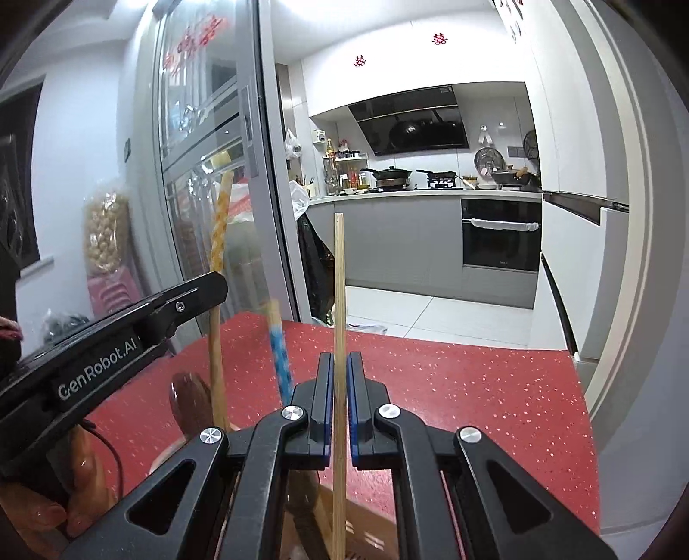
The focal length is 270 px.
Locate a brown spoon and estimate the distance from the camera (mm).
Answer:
(190, 401), 139 mm

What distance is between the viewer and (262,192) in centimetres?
52.1

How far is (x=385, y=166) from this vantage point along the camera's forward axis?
2.237m

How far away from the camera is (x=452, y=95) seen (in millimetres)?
1383

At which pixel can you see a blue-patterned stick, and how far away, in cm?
[280,358], 14.0 cm

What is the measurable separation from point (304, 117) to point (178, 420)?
8.764 ft

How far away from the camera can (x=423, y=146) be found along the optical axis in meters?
1.958

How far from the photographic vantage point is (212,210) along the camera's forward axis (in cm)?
71.9

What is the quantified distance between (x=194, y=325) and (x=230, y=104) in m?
0.946

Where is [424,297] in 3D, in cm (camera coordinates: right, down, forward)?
(66.9, 2.3, 196.9)

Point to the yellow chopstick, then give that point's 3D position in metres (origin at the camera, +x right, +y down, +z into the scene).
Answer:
(221,224), at (-0.073, -0.044, 0.152)

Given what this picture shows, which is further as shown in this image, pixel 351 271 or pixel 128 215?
pixel 351 271

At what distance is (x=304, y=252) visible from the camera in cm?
93.7

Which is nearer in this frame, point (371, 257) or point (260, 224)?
point (260, 224)

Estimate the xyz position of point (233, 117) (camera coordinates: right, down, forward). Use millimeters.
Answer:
(-249, -423, 494)

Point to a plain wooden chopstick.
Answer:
[339, 293]

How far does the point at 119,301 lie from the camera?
106.8 cm

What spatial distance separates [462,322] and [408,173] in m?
1.235

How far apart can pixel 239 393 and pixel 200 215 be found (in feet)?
2.042

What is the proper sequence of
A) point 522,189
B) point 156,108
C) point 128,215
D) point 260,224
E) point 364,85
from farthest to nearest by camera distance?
1. point 364,85
2. point 522,189
3. point 128,215
4. point 156,108
5. point 260,224

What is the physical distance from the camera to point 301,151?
2248 millimetres
